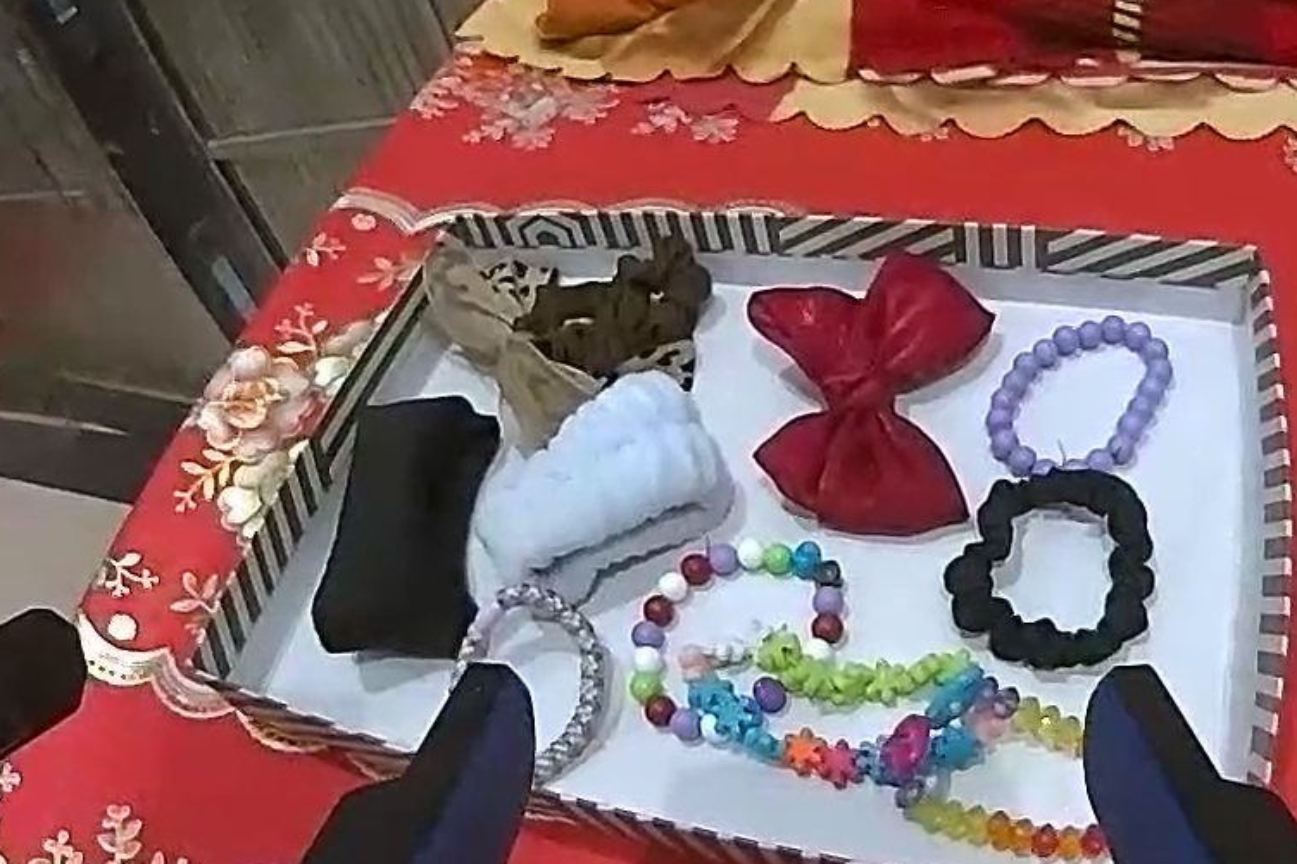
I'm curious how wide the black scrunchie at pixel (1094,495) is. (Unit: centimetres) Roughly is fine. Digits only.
6
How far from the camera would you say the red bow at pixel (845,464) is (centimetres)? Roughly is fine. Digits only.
34
